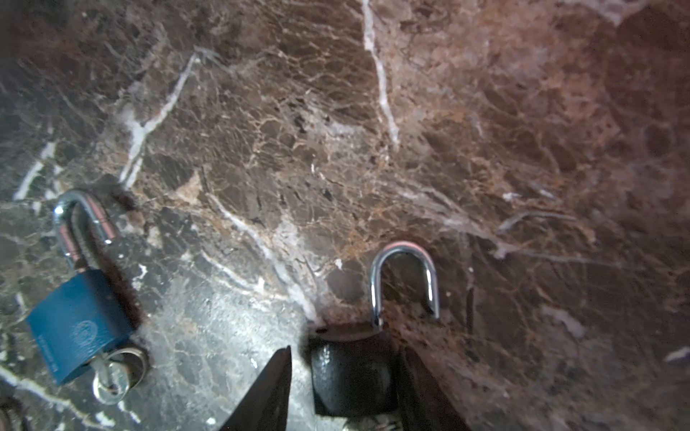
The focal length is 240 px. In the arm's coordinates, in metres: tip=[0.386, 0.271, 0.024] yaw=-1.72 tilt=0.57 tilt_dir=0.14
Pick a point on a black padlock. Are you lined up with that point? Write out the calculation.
Black padlock: pixel (350, 376)
Going straight down, the gripper lands at: (339, 361)
Error right in the picture ≈ 0.005 m
Error up in the picture ≈ -0.002 m
Picture right, in the arm's axes = (cos(yaw), sin(yaw)) = (cos(-1.72), sin(-1.72)) = (-0.149, -0.989)
Picture up, in the arm's axes = (-sin(yaw), cos(yaw)) = (0.989, -0.149)
Move = error right × picture right + error up × picture up = 0.005 × (-0.149, -0.989) + (-0.002) × (0.989, -0.149) = (-0.003, -0.005) m
New position = tip + move = (0.386, 0.271) + (-0.003, -0.005) = (0.383, 0.266) m
Length of the move = √((-0.003)² + (-0.005)²) = 0.006 m
Lined up (within 0.02 m)? 0.006 < 0.02, so yes
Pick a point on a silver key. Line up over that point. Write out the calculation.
Silver key: pixel (111, 376)
Going straight down, the gripper lands at: (339, 361)
Error right in the picture ≈ -0.106 m
Error up in the picture ≈ -0.014 m
Picture right, in the arm's axes = (cos(yaw), sin(yaw)) = (cos(-1.72), sin(-1.72)) = (-0.149, -0.989)
Picture up, in the arm's axes = (-sin(yaw), cos(yaw)) = (0.989, -0.149)
Move = error right × picture right + error up × picture up = -0.106 × (-0.149, -0.989) + (-0.014) × (0.989, -0.149) = (0.002, 0.107) m
New position = tip + move = (0.386, 0.271) + (0.002, 0.107) = (0.388, 0.378) m
Length of the move = √(0.002² + 0.107²) = 0.107 m
Already lined up (within 0.02 m)? 0.107 ≥ 0.02, so no
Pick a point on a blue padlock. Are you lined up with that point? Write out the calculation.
Blue padlock: pixel (78, 324)
Going straight down, the gripper lands at: (339, 361)
Error right in the picture ≈ -0.118 m
Error up in the picture ≈ 0.010 m
Picture right, in the arm's axes = (cos(yaw), sin(yaw)) = (cos(-1.72), sin(-1.72)) = (-0.149, -0.989)
Picture up, in the arm's axes = (-sin(yaw), cos(yaw)) = (0.989, -0.149)
Move = error right × picture right + error up × picture up = -0.118 × (-0.149, -0.989) + 0.010 × (0.989, -0.149) = (0.027, 0.115) m
New position = tip + move = (0.386, 0.271) + (0.027, 0.115) = (0.413, 0.386) m
Length of the move = √(0.027² + 0.115²) = 0.118 m
Lined up (within 0.02 m)? 0.118 ≥ 0.02, so no
